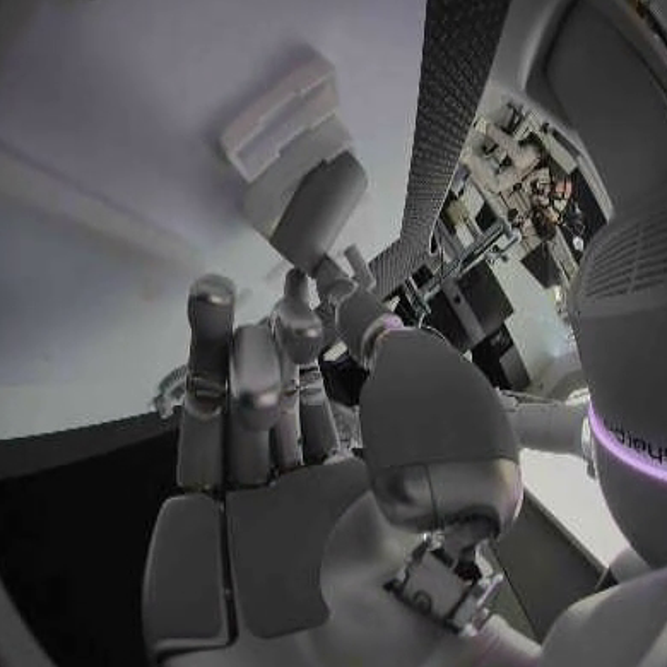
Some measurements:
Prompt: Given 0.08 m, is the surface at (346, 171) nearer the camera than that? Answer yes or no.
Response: no

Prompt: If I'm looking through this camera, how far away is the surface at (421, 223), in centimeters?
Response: Its depth is about 35.1 cm.

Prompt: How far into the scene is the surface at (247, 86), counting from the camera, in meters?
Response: Approximately 0.071 m.

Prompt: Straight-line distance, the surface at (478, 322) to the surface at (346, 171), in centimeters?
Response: I'd say 123.0 cm.

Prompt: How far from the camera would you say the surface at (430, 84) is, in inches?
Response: The surface at (430, 84) sits about 4.7 in away.

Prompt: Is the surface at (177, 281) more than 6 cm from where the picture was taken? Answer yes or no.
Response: yes

